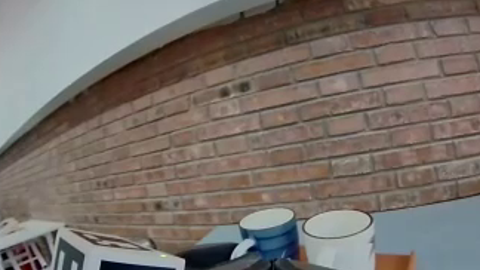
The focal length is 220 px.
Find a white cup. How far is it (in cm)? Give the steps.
Pixel: (348, 242)
Edges: (304, 244), (374, 244)
Size in the image = 374 - 304 = 70 px
Real size ≈ 7.0 cm
Distance = focal length · real size / size in the image = 220 · 7.0 / 70 = 22.0 cm
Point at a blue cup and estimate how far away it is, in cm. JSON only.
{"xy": [270, 232], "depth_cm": 26.8}
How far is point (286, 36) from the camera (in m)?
0.631
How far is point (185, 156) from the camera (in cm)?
77.2
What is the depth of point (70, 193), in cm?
104.7
